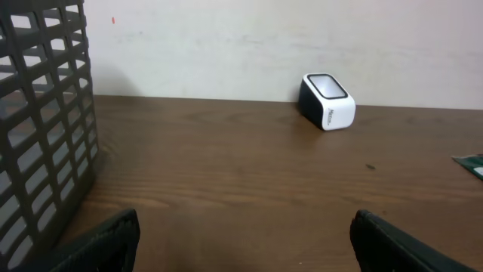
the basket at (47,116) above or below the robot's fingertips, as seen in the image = above
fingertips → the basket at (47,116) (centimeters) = 21.8
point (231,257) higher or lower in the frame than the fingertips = lower
